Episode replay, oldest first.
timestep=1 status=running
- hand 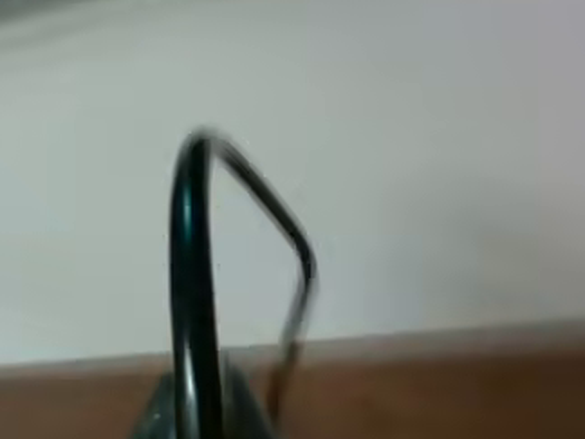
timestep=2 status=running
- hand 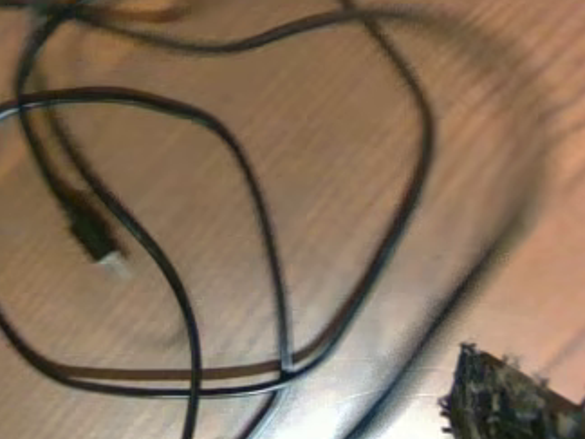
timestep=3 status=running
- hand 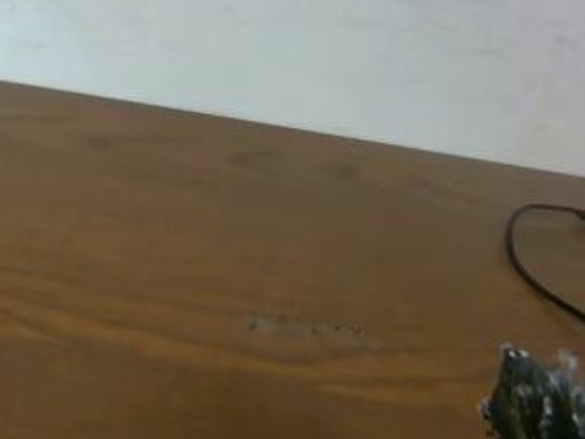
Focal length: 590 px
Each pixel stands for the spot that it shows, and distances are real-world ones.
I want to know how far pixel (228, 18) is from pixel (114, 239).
26.6 centimetres.
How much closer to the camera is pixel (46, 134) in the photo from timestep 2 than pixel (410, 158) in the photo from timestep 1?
21.6 centimetres.
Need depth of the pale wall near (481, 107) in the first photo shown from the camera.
43.7 centimetres.
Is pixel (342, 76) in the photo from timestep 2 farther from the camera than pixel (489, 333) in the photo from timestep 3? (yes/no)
No.
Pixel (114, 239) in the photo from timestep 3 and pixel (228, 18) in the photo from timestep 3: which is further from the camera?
Pixel (228, 18) in the photo from timestep 3.
